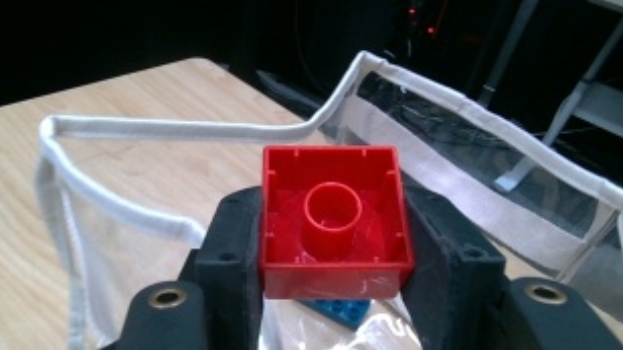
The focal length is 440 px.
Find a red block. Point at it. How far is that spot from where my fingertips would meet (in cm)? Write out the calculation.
Where the fingertips would meet: at (329, 216), depth ≈ 11.2 cm
Red block: at (334, 239), depth ≈ 9.5 cm
Forward = object depth - fingertip depth = 9.5 - 11.2 = -1.7 cm
Right of the fingertips ≈ 0.0 cm
Down from the fingertips ≈ 0.4 cm
Total distance = √(forward² + right² + down²) = √((-1.7)² + 0.0² + 0.4²) = 1.7 cm
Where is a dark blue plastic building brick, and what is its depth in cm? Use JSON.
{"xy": [344, 310], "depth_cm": 37.8}
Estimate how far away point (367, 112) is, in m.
0.32
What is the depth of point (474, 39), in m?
1.86
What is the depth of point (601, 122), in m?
1.66
